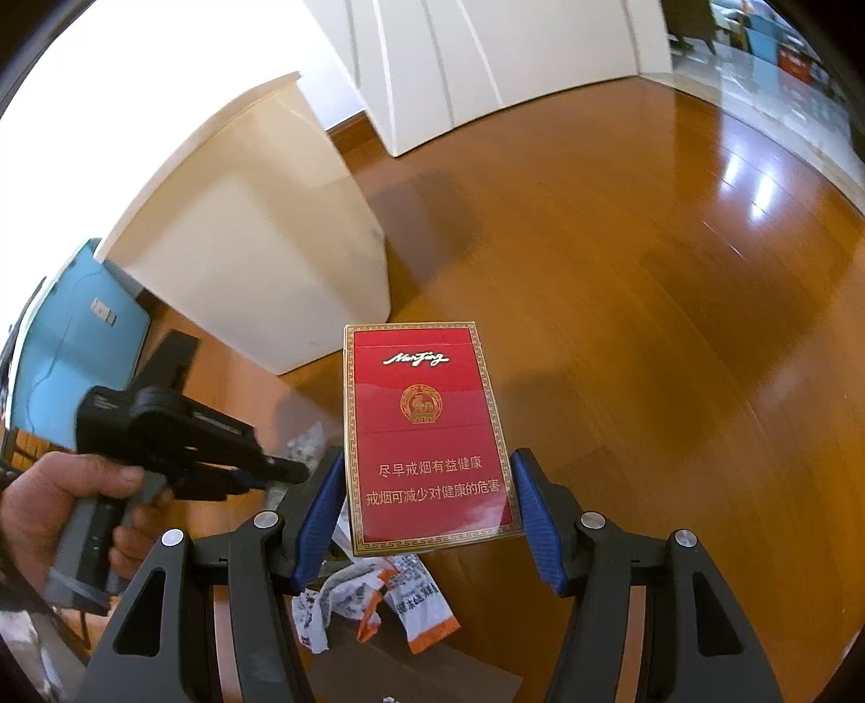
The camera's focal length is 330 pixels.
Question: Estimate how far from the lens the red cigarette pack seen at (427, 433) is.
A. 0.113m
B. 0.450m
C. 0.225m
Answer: A.

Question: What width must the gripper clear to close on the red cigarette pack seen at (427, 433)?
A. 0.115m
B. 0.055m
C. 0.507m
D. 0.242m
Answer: B.

